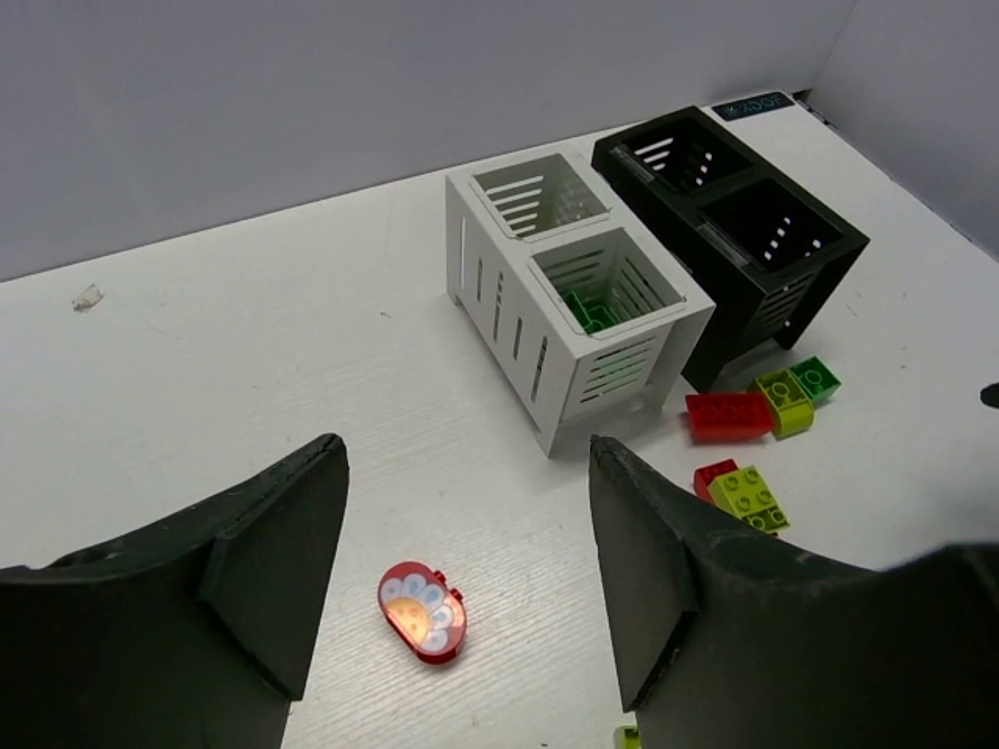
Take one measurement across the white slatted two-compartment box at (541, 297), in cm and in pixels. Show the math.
Real span ≈ 15.5 cm
Opposite edges: (481, 335), (649, 233)
Span in the image = √((649 - 481)² + (335 - 233)²) = 197 px
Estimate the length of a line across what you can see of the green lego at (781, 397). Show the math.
Real span ≈ 5.1 cm
Opposite edges: (769, 374), (800, 430)
Span in the image = √((800 - 769)² + (430 - 374)²) = 64 px
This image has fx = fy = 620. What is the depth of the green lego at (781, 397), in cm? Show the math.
Depth = focal length × real span / span in the image = 620 × 5.1 / 64 = 49.4 cm
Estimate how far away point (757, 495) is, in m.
0.42
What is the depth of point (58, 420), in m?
0.47
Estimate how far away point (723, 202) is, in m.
0.46
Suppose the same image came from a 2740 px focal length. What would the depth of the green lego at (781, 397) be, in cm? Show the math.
Depth = focal length × real span / span in the image = 2740 × 5.1 / 64 = 218.3 cm
